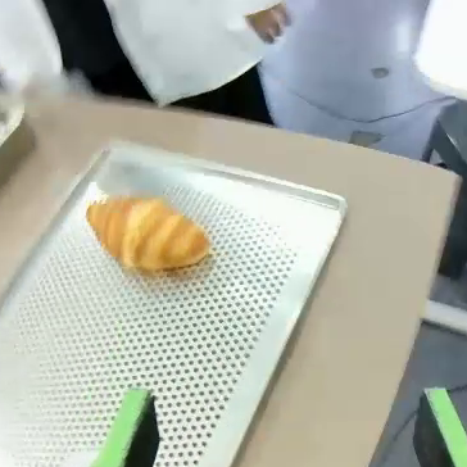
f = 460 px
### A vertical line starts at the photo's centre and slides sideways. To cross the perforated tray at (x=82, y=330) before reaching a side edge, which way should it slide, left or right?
left

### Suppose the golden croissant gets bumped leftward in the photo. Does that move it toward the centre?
no

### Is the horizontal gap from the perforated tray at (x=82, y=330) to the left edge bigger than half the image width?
no

